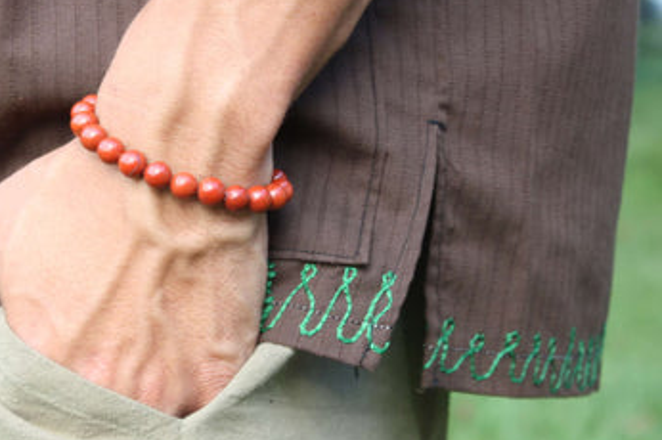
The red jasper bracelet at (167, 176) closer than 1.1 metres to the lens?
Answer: Yes
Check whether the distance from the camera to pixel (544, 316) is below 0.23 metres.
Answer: No
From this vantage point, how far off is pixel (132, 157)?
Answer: Approx. 0.486 metres
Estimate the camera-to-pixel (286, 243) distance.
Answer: Approx. 0.520 metres
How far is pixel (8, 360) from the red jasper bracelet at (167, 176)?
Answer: Approx. 0.076 metres
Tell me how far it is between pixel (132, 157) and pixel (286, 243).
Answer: Approx. 0.066 metres
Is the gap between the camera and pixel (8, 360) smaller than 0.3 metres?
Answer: No
